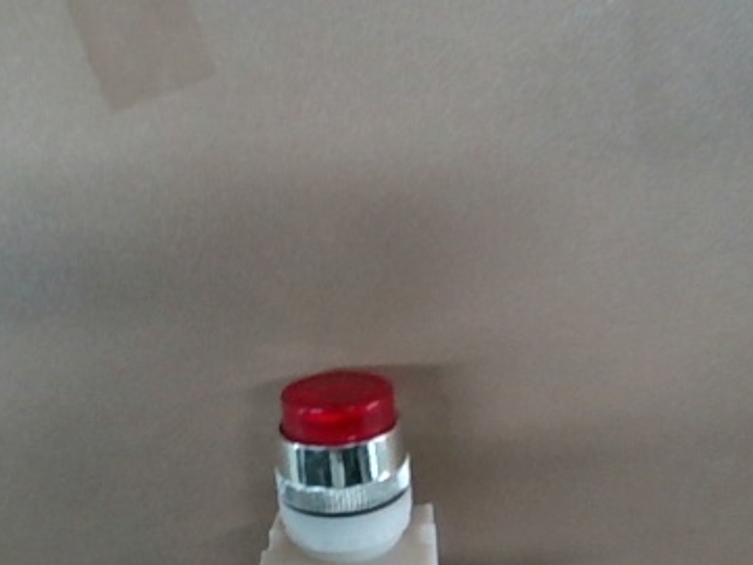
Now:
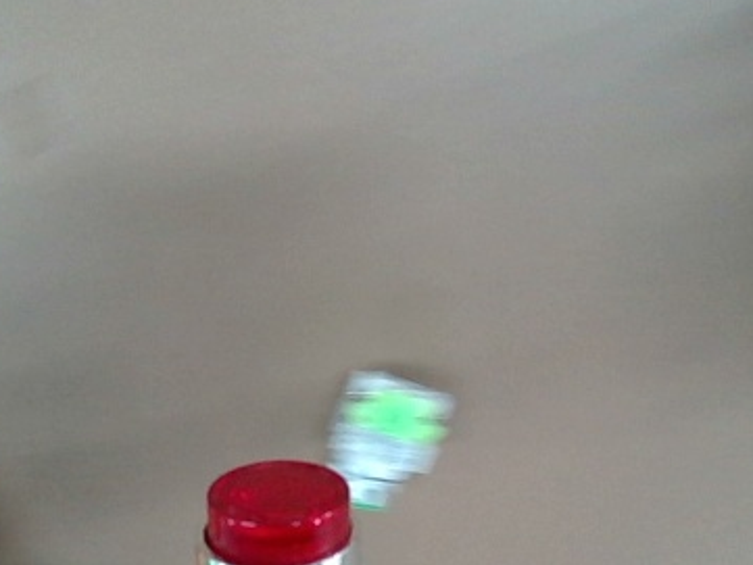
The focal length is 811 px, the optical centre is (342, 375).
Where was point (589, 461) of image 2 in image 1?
out of view
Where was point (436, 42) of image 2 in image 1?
out of view
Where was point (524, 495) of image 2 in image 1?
out of view
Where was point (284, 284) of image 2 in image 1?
[609, 416]
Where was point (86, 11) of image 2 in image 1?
out of view
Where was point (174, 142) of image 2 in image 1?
[419, 97]
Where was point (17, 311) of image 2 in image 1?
[47, 428]
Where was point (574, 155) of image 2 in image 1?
out of view
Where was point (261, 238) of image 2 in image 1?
[577, 317]
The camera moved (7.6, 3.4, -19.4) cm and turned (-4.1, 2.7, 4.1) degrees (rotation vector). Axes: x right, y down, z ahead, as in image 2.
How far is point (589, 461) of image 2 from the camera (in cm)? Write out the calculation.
Match in image 1: out of view, so can't triangulate
Depth by eye: about 40.5 cm
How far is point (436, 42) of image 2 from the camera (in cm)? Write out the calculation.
Match in image 1: out of view, so can't triangulate
Depth by eye: about 33.2 cm
